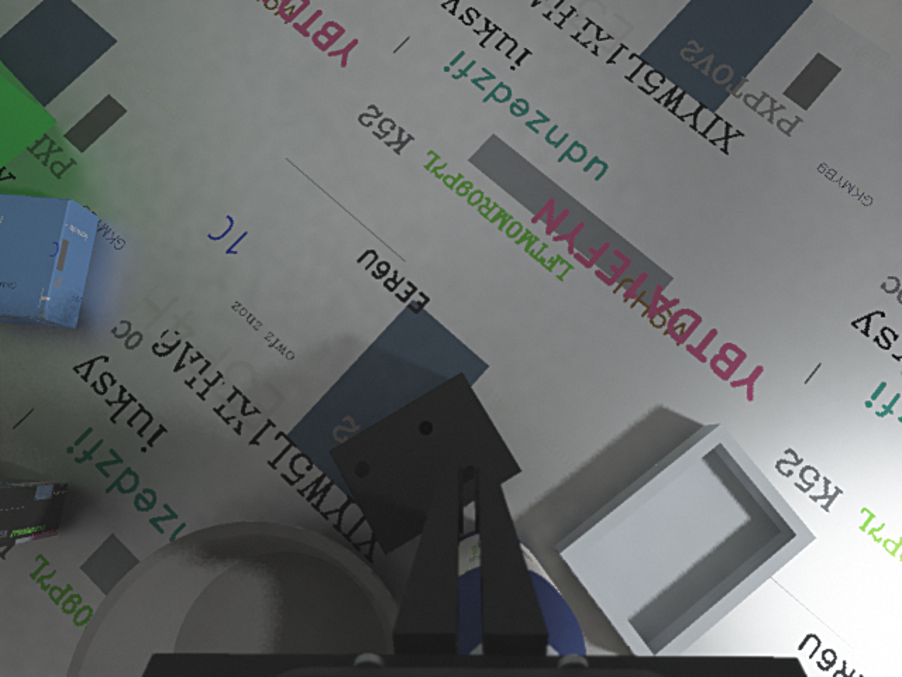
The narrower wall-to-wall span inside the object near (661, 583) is 2 inches.
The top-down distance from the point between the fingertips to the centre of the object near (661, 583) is 4 inches.
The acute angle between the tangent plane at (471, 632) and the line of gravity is 21°.
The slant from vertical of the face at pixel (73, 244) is 0°.
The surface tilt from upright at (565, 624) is 21°.
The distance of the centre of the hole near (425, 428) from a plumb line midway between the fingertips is 1 inch.
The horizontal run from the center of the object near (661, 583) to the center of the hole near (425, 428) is 5 inches.
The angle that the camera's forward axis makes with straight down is 11°.
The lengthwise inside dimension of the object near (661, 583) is 3 inches.
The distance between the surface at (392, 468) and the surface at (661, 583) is 5 inches.
